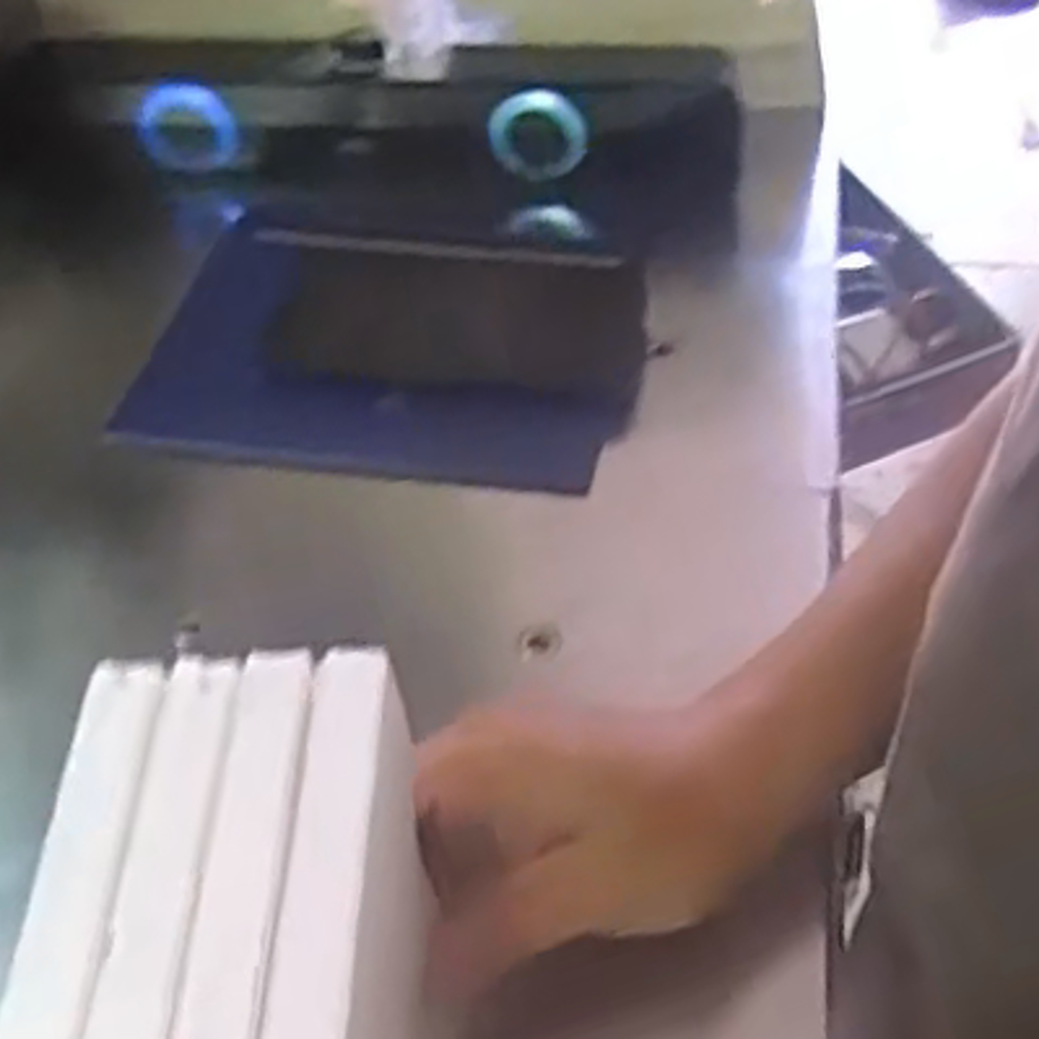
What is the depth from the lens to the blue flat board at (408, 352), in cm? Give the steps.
Edge pixels: (166, 325), (640, 388)
Real size across the line of sight ≈ 21.3 cm
Apparent size = √((640 − 166)² + (388 − 325)²) = 478 px
Focal length ≈ 1470 px
Depth = focal length × real size / apparent size = 1470 × 21.3 / 478 = 65.5 cm
